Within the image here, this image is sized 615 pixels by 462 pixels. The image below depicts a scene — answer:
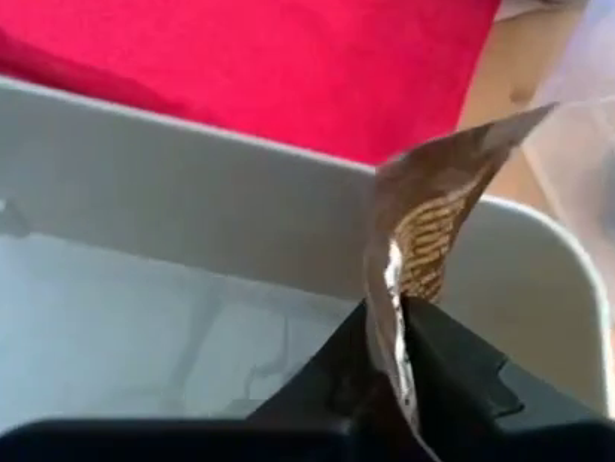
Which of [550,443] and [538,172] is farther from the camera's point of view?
[538,172]

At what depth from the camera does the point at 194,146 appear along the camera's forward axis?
0.396 feet

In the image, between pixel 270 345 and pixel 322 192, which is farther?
pixel 270 345

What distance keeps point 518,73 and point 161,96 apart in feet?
0.601

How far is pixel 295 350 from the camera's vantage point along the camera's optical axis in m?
0.178

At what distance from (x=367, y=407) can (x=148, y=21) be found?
211mm

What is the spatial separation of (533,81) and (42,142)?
23.3cm

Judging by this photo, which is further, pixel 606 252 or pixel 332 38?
pixel 332 38

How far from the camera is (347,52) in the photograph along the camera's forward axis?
0.233 meters

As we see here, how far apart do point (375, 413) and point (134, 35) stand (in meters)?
0.204

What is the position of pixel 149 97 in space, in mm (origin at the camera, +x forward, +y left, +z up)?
(201, 63, 54)

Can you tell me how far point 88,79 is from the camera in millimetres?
202

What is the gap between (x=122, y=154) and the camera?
12.9 cm

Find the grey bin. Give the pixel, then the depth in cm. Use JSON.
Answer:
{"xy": [100, 164], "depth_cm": 13.5}

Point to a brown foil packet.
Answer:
(423, 216)

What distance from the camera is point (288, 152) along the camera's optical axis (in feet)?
0.384

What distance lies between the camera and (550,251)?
0.121m

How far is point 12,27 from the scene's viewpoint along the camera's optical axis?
20.6 centimetres

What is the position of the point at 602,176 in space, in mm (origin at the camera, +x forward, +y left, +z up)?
(185, -120, 22)
